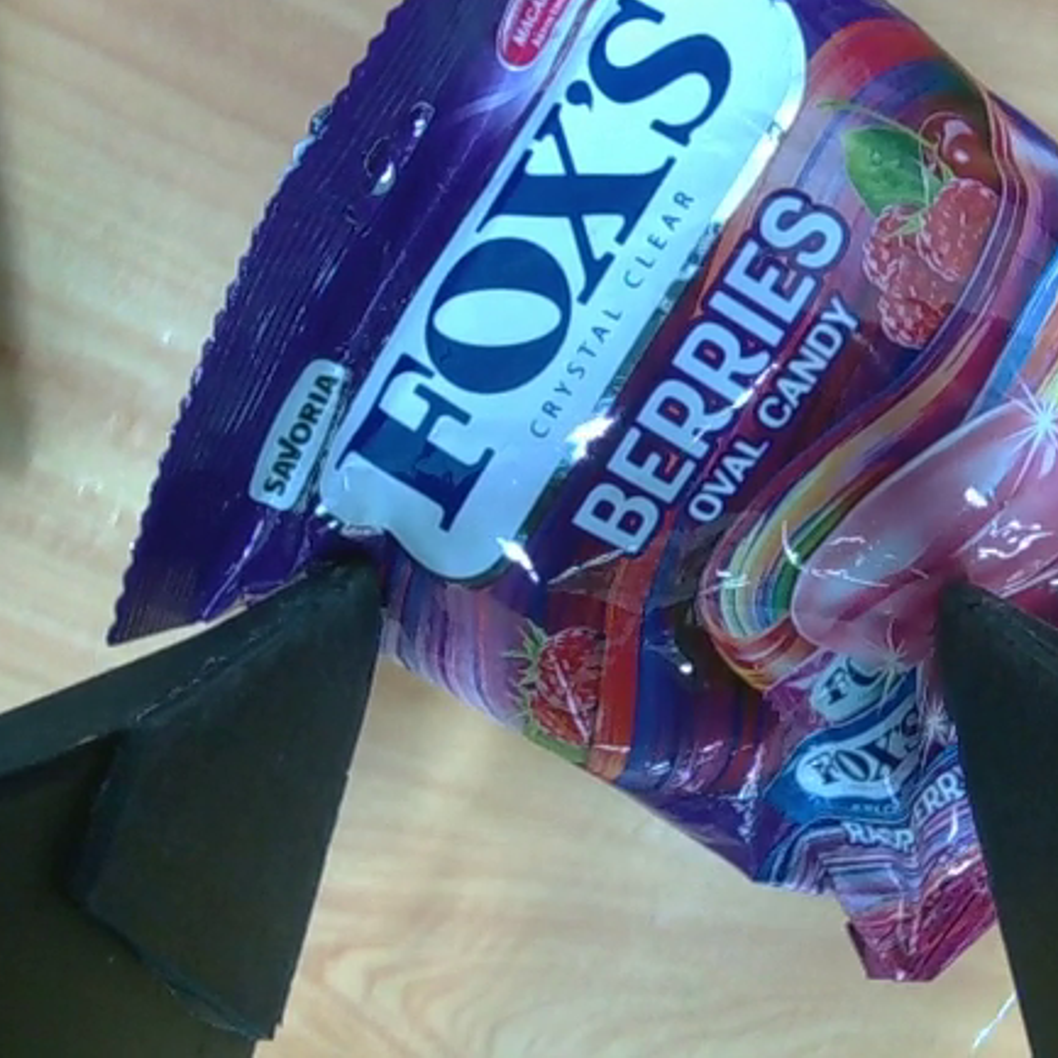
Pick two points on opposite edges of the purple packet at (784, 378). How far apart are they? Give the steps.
Real size ≈ 10.7 cm
Opposite edges: (606, 777), (933, 46)
Size in pixels = sqrt((933 - 606)^2 + (777 - 46)^2) = 801 px
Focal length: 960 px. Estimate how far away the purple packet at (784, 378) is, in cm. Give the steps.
Depth = focal length * real size / size in pixels = 960 * 10.7 / 801 = 12.8 cm
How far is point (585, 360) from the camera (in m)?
0.122
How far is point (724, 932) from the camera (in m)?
0.176
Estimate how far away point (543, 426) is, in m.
0.123
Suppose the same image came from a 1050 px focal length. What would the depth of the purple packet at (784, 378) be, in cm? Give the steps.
Depth = focal length * real size / size in pixels = 1050 * 10.7 / 801 = 14.0 cm
